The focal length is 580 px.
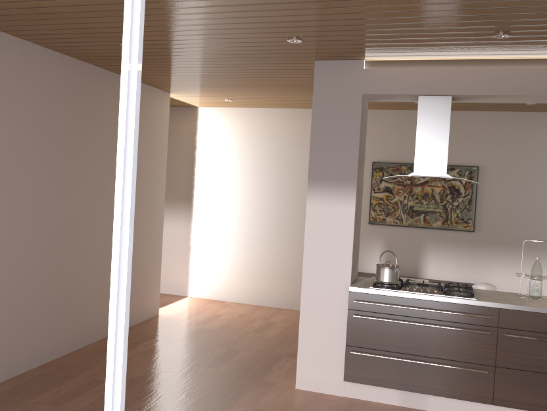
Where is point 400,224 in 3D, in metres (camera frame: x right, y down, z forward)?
(1.61, 0.24, 7.47)

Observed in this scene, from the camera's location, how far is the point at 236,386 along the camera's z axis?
15.7 ft

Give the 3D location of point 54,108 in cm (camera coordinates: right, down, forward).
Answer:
(-188, -83, 492)

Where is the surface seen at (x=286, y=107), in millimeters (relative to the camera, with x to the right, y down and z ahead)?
(168, -1302, 7721)

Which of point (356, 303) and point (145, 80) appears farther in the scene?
point (145, 80)

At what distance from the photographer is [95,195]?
5.60 meters

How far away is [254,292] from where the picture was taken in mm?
8040

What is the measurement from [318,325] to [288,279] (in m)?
3.11

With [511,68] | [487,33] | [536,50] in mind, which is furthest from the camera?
[511,68]

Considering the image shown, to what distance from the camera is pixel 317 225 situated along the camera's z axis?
478cm

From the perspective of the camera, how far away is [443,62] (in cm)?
451

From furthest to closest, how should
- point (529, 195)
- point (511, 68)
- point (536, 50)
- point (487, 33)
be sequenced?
point (529, 195) → point (511, 68) → point (536, 50) → point (487, 33)

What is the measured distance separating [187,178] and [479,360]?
501 cm

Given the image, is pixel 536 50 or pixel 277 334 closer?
pixel 536 50

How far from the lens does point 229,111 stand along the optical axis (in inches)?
318

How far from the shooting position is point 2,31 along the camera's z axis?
426cm

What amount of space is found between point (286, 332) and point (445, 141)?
3082mm

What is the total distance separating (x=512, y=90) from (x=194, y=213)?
16.2ft

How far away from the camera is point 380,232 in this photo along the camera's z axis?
7549 mm

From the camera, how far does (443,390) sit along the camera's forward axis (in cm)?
446

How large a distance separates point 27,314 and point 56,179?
1.17 meters

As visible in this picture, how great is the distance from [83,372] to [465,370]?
3.08 meters

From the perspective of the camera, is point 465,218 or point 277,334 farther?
point 465,218
